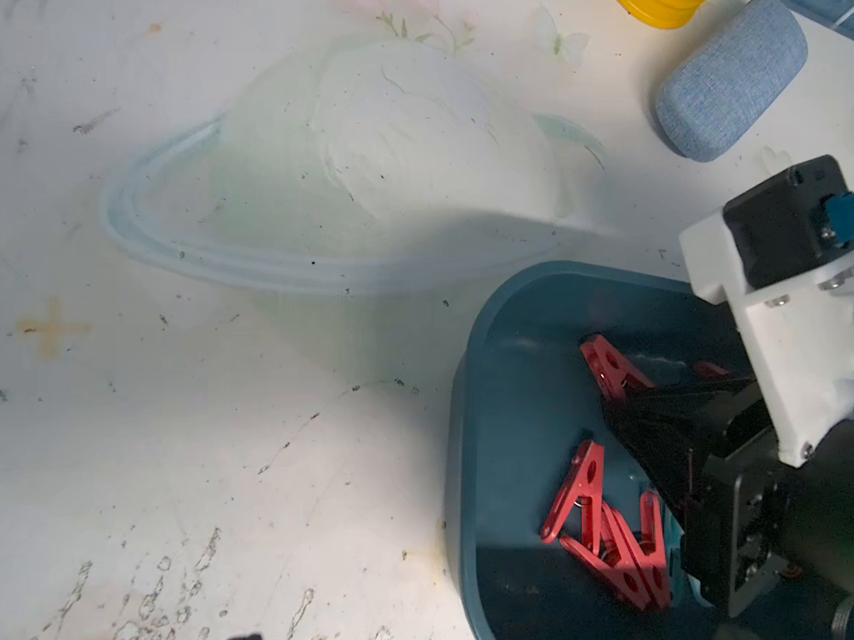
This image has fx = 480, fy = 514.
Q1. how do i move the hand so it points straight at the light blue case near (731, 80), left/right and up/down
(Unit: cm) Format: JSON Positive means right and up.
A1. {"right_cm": 16.1, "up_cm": 10.5}

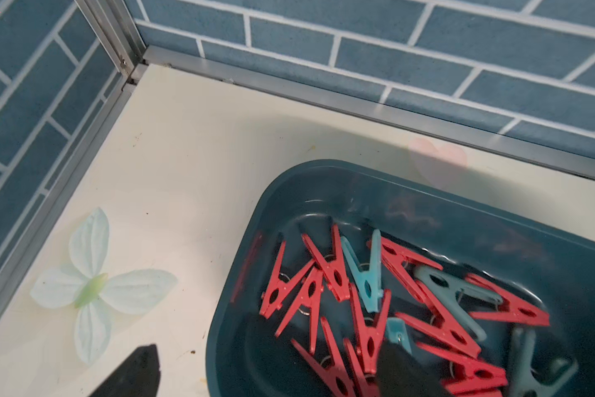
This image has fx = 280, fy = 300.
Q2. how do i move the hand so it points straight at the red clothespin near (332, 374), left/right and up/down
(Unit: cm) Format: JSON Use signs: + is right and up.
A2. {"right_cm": 4.7, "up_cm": -11.3}

